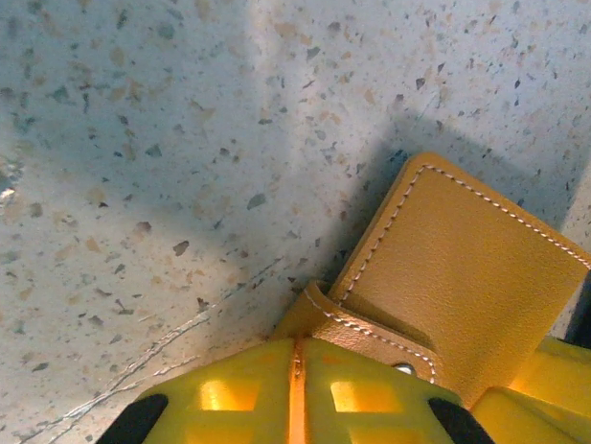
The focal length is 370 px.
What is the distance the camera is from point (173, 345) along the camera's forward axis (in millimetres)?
85

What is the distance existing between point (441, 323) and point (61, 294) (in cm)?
8.9

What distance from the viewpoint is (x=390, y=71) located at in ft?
0.280

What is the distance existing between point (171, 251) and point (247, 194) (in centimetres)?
2.0

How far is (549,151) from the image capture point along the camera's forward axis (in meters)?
0.123

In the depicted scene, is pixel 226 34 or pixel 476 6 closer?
pixel 226 34

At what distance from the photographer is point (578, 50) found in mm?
111

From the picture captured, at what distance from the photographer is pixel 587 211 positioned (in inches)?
5.80

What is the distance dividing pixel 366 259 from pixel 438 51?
0.053 metres

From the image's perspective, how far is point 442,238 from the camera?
9.2 cm

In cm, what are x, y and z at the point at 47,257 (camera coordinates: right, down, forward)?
(-4.5, 0.6, 6.7)

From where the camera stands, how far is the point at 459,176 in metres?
0.089

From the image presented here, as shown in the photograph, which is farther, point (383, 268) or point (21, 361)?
point (383, 268)

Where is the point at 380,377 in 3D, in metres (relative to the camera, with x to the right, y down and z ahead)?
(0.016, 0.029, 0.070)

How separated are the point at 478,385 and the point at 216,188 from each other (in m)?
0.095

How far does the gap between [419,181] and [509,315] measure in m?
0.050

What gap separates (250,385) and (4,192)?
54mm

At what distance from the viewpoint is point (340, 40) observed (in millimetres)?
77

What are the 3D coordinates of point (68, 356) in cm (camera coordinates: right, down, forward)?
(-4.6, 2.7, 7.4)

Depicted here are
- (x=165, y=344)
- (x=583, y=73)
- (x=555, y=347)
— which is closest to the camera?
(x=165, y=344)

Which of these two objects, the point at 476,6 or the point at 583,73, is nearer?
the point at 476,6

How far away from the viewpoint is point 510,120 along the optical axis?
0.109 meters

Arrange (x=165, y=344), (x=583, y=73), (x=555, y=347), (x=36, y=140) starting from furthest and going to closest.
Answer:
(x=555, y=347) > (x=583, y=73) > (x=165, y=344) > (x=36, y=140)
